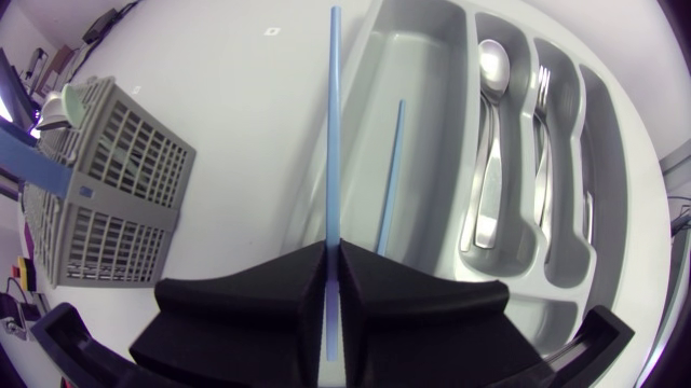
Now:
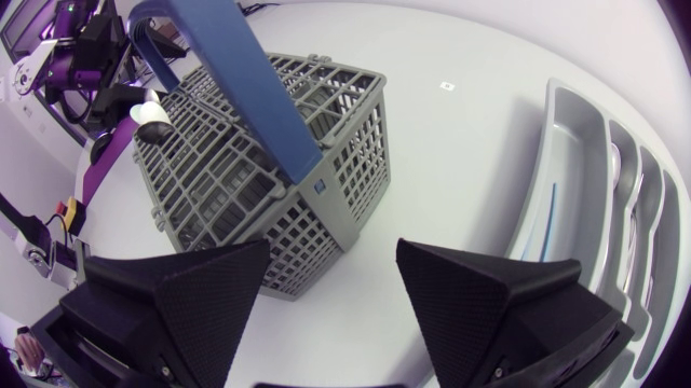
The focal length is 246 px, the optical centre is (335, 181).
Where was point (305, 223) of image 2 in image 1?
[102, 222]
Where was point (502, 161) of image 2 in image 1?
[323, 91]
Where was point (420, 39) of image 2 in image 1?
out of view
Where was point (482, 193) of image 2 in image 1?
[295, 134]
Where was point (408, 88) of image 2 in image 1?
[231, 47]
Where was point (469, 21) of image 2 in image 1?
out of view
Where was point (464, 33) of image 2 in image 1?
out of view
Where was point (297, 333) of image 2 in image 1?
hidden
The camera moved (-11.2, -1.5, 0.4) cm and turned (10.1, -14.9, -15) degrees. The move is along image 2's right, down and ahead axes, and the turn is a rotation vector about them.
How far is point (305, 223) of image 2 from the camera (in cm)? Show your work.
Match in image 1: (102, 222)
Lens distortion: too large to triangulate
Depth by eye ≈ 13.8 cm
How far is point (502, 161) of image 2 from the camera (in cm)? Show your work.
Match in image 1: (323, 91)
Lens distortion: too large to triangulate
Depth by eye ≈ 21.3 cm
